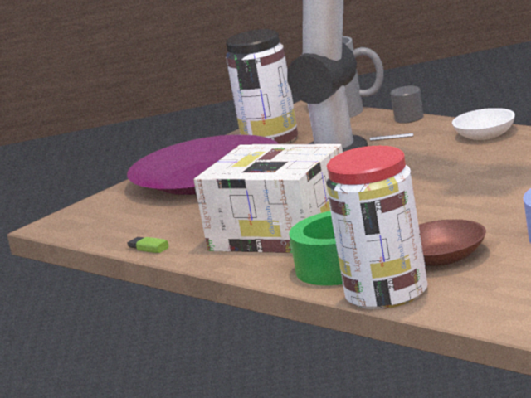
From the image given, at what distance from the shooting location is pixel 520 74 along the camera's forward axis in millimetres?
5700

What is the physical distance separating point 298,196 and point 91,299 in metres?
2.47

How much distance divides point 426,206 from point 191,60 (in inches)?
147.28

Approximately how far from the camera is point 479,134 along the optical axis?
240.0cm

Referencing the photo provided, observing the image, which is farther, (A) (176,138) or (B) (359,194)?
(A) (176,138)

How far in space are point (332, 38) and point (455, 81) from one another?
11.343 feet

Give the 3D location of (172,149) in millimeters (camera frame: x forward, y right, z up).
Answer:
(2541, -126, 67)

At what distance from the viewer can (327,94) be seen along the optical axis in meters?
2.33

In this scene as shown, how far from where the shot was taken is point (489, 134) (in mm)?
2401

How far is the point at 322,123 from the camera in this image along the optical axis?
7.757 feet

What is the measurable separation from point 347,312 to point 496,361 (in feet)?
0.65

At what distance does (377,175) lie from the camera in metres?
1.91

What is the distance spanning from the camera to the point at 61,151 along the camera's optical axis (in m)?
5.76

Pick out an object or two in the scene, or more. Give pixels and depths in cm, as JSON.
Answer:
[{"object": "jar", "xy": [376, 227], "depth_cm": 192.1}, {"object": "plate", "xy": [187, 162], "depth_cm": 252.4}]

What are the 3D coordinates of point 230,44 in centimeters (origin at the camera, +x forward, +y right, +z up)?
(250.5, -4.7, 20.6)

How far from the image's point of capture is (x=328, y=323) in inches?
78.91

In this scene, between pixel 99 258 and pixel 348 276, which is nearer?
pixel 348 276
